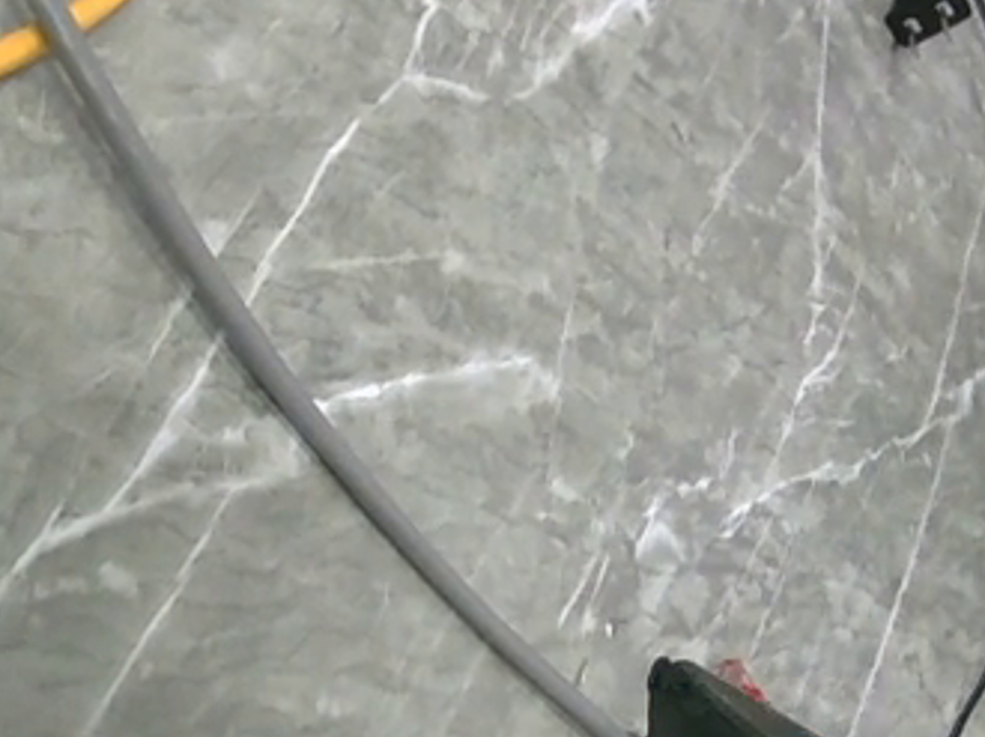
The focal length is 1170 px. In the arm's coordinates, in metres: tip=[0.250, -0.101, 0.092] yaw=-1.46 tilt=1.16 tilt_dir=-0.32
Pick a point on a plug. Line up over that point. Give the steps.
Plug: at (929, 4)
Where the gripper would land: (8, 668)
Gap right in the image ~ 0.361 m
Gap up in the image ~ 0.263 m
Image right, in the arm's axes = (cos(yaw), sin(yaw)) = (cos(-1.46), sin(-1.46)) = (0.111, -0.994)
Image up, in the arm's axes = (-sin(yaw), cos(yaw)) = (0.994, 0.111)
Move = gap right * image right + gap up * image up = 0.361 * (0.111, -0.994) + 0.263 * (0.994, 0.111) = (0.301, -0.330) m
New position = tip + move = (0.250, -0.101) + (0.301, -0.330) = (0.551, -0.431) m
Length of the move = sqrt(0.301**2 + (-0.330)**2) = 0.447 m
Lined up before the move (within 0.02 m)? 0.447 >= 0.02, so no
